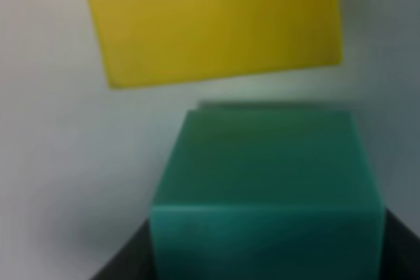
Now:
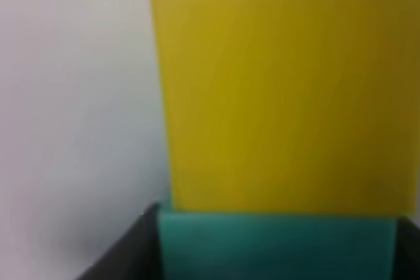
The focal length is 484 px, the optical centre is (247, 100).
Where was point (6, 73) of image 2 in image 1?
out of view
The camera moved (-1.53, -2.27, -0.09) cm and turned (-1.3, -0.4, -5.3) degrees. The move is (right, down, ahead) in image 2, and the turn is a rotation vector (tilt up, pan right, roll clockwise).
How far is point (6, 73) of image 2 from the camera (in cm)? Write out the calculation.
In image 1: out of view, so can't triangulate
Estimated depth ≈ 12.3 cm
